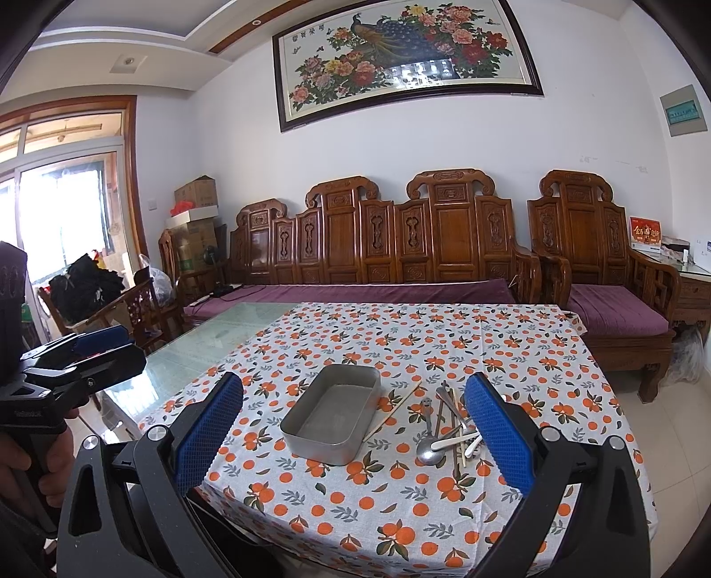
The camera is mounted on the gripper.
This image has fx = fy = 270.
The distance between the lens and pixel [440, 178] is 1.42 m.
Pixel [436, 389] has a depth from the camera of 0.51 m.
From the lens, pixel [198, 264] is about 1.95 m away.
